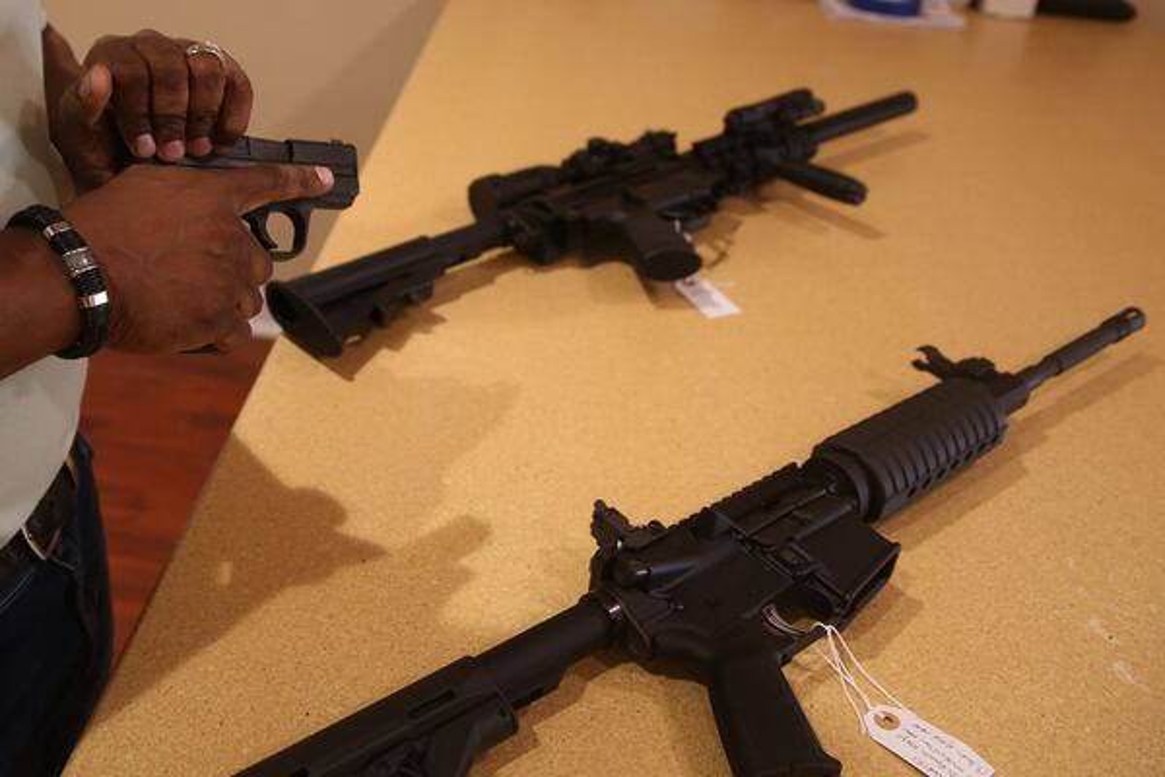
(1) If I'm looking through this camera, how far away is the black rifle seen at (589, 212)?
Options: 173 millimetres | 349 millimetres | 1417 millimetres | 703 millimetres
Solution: 1417 millimetres
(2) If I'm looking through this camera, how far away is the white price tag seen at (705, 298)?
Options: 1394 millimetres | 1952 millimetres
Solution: 1394 millimetres
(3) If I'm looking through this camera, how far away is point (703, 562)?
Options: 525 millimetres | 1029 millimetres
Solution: 1029 millimetres
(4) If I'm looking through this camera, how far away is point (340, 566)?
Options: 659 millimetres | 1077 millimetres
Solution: 1077 millimetres
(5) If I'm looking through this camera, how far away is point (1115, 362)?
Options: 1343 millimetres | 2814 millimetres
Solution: 1343 millimetres
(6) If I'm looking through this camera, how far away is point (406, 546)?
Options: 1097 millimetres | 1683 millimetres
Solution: 1097 millimetres
